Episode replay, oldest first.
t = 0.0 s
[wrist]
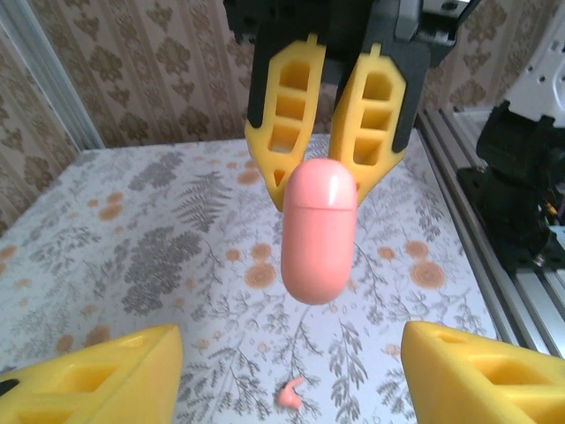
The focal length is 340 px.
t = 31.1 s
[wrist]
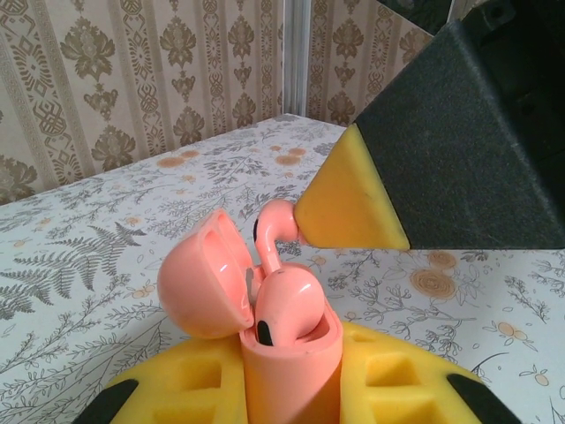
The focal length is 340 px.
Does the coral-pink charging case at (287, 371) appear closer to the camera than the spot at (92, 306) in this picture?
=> Yes
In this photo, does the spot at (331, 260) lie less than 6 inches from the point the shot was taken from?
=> No
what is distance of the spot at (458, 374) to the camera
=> Around 2.4 inches
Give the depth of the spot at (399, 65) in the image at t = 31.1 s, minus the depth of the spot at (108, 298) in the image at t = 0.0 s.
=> 7.8 inches
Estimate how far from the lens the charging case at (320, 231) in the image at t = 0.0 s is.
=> Around 3.6 inches
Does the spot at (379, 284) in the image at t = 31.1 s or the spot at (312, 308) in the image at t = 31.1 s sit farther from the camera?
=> The spot at (379, 284) in the image at t = 31.1 s
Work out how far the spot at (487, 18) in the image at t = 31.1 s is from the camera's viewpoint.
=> Around 3.2 inches
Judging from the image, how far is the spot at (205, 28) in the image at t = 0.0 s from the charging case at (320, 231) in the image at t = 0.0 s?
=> Around 25.3 inches
